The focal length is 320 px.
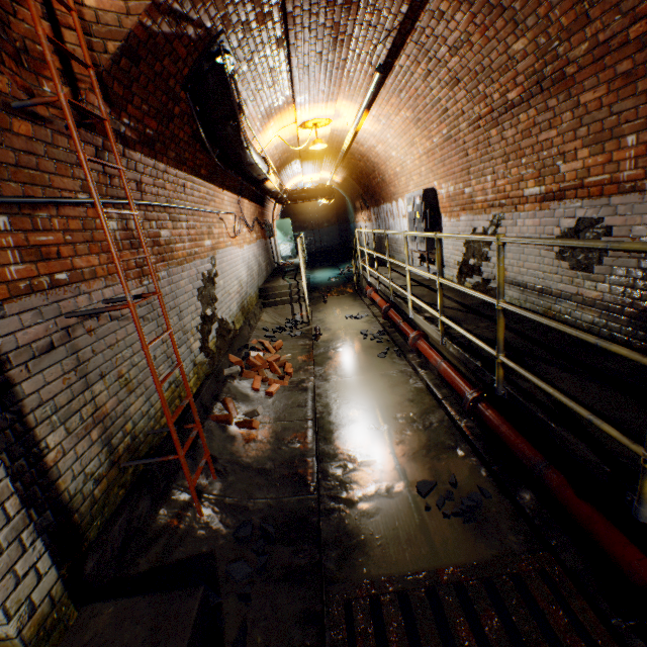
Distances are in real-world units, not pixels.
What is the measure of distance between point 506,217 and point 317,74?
362 centimetres

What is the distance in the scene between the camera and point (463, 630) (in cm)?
198

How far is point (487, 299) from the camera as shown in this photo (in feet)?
8.90

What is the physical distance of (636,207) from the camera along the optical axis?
9.08ft

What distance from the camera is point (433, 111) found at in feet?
17.4

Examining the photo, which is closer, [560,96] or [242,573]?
[242,573]

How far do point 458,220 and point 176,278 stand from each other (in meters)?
4.99

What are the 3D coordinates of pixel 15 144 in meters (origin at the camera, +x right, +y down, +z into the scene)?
(-1.83, -1.06, 1.92)

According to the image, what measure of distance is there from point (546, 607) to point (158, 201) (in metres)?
4.92

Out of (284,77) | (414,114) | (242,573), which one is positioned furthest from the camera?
(414,114)

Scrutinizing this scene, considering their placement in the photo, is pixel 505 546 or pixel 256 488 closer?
pixel 505 546

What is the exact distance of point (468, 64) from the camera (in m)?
3.95

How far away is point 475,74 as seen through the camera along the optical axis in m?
3.98

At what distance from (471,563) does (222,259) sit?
5.83 metres

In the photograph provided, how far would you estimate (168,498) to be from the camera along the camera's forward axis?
9.14 ft

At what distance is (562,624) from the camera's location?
1.94m

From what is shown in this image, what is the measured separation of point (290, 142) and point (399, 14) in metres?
5.56

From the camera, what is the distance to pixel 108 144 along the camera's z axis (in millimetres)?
2762

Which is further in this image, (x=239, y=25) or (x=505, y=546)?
(x=239, y=25)

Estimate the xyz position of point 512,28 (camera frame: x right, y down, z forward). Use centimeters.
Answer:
(185, -289, 317)

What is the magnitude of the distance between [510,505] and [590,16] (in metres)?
4.03

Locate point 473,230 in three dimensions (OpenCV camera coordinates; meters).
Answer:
(2.56, -1.58, 5.52)

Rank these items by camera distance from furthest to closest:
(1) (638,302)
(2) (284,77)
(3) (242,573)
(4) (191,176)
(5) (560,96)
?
(2) (284,77) > (4) (191,176) > (5) (560,96) > (1) (638,302) > (3) (242,573)
